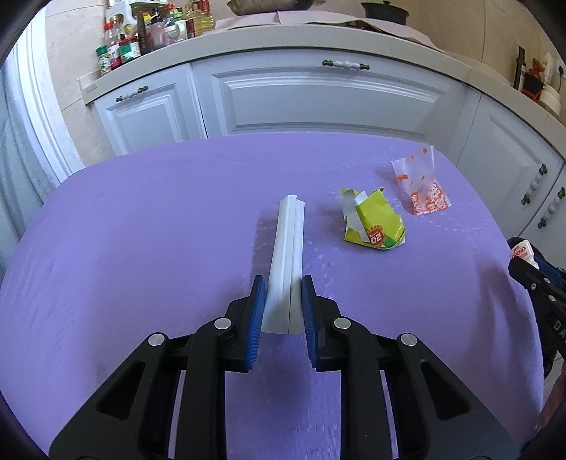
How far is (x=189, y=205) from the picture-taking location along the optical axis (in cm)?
19.8

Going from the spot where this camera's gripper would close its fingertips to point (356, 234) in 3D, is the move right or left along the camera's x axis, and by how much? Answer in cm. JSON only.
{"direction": "right", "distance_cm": 5.4}

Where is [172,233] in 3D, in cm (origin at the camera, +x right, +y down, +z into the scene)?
(-9.9, 0.4, 17.6)

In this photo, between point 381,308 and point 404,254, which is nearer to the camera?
point 381,308

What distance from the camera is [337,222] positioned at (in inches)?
6.91

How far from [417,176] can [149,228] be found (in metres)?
0.26

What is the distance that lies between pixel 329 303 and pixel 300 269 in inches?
1.62

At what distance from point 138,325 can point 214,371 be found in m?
0.11

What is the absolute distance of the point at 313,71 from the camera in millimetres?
436

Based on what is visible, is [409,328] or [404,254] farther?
[404,254]

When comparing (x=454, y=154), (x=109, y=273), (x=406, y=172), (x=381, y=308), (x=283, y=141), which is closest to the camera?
(x=381, y=308)

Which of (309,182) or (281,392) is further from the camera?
(309,182)

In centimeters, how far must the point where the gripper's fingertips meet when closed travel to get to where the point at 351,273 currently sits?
4.9

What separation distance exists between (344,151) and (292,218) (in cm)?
14.5

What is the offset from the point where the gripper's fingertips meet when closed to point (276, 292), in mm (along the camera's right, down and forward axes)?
(-4, 1, -10)

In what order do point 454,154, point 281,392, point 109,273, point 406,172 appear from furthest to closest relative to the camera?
point 454,154 → point 406,172 → point 109,273 → point 281,392

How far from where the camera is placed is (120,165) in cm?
27.2

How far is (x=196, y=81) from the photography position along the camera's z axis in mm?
446

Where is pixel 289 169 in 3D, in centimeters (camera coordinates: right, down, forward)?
(0.6, -6.3, 22.6)

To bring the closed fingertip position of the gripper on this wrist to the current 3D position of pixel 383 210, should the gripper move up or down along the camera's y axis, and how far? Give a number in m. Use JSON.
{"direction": "up", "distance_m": 0.048}

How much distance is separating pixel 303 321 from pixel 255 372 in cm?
4.2

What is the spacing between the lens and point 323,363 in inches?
2.47

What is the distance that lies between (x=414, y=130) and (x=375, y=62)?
0.25 m

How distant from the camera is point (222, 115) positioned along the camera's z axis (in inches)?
21.04

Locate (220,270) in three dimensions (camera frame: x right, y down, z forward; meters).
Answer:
(-0.046, 0.030, 0.150)

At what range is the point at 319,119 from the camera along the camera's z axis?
54.2 centimetres

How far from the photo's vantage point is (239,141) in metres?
0.28
